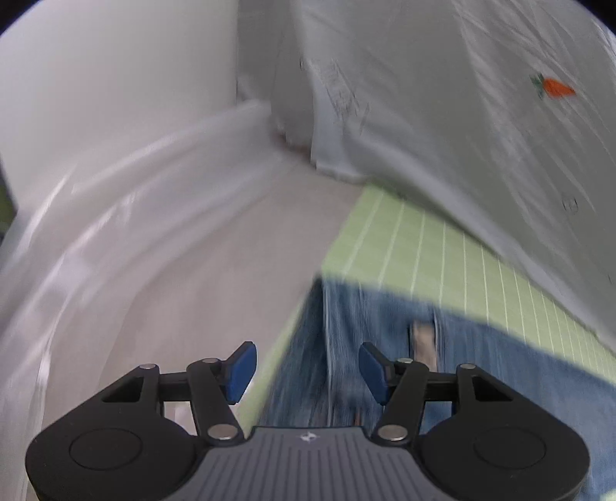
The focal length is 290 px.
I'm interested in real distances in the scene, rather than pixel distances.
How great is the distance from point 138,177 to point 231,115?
0.174 meters

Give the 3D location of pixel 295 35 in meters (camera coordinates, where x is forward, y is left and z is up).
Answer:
(0.279, 0.018, 0.329)

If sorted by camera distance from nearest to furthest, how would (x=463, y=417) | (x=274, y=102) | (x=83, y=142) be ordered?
1. (x=463, y=417)
2. (x=83, y=142)
3. (x=274, y=102)

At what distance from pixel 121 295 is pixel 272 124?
0.341m

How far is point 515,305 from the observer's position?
353mm

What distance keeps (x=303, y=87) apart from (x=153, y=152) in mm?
220

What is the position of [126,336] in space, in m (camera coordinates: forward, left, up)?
(0.210, 0.156, -0.044)

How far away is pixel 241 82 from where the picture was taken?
14.61 inches

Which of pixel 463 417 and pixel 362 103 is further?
pixel 362 103

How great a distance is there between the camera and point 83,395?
0.544 ft

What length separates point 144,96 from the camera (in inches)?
9.55

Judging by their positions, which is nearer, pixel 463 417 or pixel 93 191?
pixel 463 417

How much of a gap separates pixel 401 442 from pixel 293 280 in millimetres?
236

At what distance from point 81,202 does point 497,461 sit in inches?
12.94

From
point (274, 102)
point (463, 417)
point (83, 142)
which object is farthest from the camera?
point (274, 102)

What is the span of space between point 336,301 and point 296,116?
30.0 centimetres

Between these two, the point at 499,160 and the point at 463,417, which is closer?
the point at 463,417

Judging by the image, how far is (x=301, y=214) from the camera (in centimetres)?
35.4

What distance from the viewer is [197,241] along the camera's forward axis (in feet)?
0.948

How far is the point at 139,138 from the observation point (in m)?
0.260

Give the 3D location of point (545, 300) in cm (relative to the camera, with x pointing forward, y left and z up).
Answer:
(38.8, -41.9, -2.8)

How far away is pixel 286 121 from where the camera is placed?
1.296 feet

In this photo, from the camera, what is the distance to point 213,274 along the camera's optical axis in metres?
0.269
